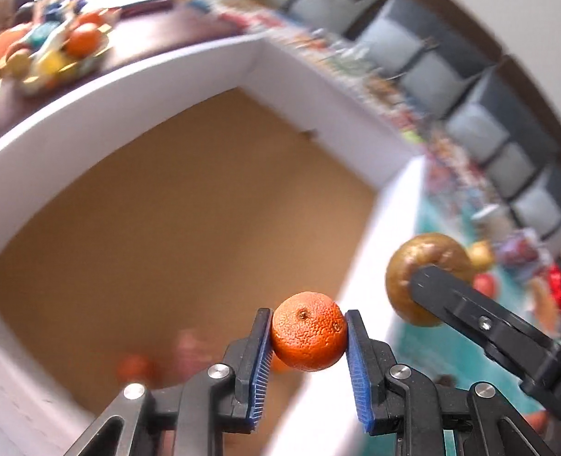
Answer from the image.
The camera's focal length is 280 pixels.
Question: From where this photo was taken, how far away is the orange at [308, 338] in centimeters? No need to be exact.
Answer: 10

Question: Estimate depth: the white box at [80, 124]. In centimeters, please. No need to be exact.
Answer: 19

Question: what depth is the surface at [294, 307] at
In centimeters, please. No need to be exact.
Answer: 11

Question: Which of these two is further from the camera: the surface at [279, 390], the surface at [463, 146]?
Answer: surface at [463, 146]

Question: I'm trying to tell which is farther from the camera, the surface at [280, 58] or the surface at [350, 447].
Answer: surface at [280, 58]

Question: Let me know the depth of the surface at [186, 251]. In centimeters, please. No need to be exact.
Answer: 25

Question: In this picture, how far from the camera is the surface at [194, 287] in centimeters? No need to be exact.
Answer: 24

